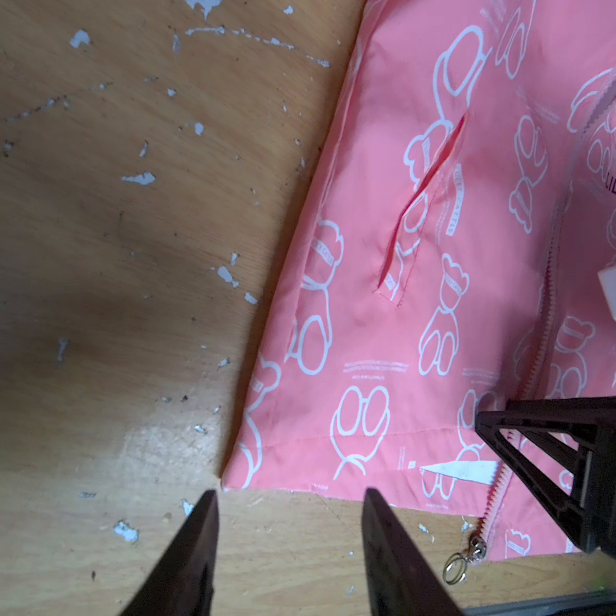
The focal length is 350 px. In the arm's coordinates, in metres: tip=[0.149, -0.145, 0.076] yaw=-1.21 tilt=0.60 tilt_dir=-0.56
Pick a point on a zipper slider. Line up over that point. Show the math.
Zipper slider: pixel (455, 570)
Going straight down, the gripper lands at: (205, 412)
Gap right in the picture ≈ 0.180 m
Gap up in the picture ≈ -0.147 m
Picture right, in the arm's axes = (cos(yaw), sin(yaw)) = (cos(-1.21), sin(-1.21)) = (0.353, -0.936)
Picture up, in the arm's axes = (-sin(yaw), cos(yaw)) = (0.936, 0.353)
Move = gap right · picture right + gap up · picture up = 0.180 · (0.353, -0.936) + (-0.147) · (0.936, 0.353) = (-0.074, -0.220) m
New position = tip + move = (0.149, -0.145) + (-0.074, -0.220) = (0.075, -0.365) m
Length of the move = √((-0.074)² + (-0.220)²) = 0.232 m
Lined up to begin with (within 0.02 m)? 0.232 ≥ 0.02, so no
